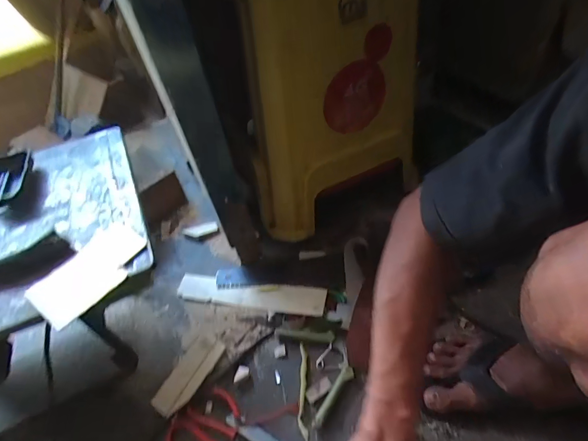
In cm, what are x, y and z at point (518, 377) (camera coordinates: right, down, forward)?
(29.6, 20.6, 44.9)

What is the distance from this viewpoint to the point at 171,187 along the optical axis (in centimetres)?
77.5

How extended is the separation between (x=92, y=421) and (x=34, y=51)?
40.90 inches

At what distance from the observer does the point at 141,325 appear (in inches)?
23.95

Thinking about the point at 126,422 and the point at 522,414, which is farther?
the point at 126,422

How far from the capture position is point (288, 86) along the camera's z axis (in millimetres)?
645

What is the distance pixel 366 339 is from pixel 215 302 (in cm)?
27.0

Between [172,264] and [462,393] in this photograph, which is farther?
[172,264]

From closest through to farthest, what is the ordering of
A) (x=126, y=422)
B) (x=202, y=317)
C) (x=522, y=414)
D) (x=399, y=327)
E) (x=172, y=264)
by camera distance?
(x=399, y=327), (x=522, y=414), (x=126, y=422), (x=202, y=317), (x=172, y=264)

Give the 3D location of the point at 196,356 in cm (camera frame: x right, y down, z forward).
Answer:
(-15.4, 21.5, 55.7)

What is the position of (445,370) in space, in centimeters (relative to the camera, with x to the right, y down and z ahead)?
(22.3, 22.0, 50.2)

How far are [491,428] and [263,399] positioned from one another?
1.045ft

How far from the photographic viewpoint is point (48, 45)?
39.78 inches

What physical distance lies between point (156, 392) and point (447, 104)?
2.908 feet

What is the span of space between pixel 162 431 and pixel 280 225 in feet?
1.241

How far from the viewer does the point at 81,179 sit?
515mm

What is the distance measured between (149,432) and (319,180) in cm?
46.5

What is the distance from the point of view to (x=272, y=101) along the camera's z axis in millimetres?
688

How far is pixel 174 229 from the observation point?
760 mm

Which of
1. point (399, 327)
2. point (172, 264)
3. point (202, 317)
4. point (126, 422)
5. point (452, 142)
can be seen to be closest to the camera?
point (399, 327)

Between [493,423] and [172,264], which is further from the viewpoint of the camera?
[172,264]

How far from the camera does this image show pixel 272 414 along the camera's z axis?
0.506m

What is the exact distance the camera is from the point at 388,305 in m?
0.364
